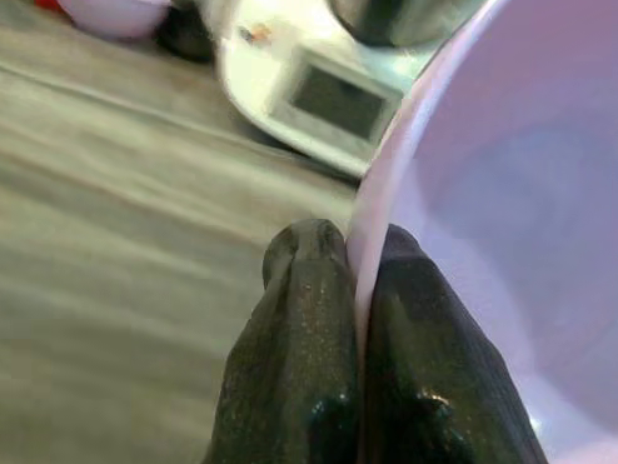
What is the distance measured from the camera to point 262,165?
0.461 metres

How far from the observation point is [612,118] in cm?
12.8

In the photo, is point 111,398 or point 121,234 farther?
point 121,234

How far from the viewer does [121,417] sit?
19.4 cm

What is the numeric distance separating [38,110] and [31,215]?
0.482 feet

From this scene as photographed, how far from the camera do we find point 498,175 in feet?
0.416

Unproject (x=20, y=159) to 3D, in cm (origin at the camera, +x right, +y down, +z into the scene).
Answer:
(-18.0, -4.5, 31.2)

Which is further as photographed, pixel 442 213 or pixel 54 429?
pixel 54 429

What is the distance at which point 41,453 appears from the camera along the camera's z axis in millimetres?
171

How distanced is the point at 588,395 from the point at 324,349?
117mm

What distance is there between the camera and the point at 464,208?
0.416ft

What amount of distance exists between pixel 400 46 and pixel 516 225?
17.06 inches

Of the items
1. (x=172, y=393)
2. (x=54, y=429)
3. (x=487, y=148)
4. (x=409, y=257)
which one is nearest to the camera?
(x=409, y=257)

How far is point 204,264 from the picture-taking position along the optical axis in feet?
0.978

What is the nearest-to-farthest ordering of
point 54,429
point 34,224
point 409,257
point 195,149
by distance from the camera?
point 409,257, point 54,429, point 34,224, point 195,149

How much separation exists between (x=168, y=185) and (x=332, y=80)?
0.222 m

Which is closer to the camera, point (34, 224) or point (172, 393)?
point (172, 393)

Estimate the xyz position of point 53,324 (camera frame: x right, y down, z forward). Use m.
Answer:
(-0.109, 0.039, 0.217)

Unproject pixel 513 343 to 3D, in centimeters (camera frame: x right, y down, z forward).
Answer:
(5.4, 2.9, 13.9)

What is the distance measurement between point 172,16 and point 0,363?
55.7cm

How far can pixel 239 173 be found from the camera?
1.405ft

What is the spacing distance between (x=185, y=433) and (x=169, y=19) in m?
0.577

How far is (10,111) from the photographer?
0.358m
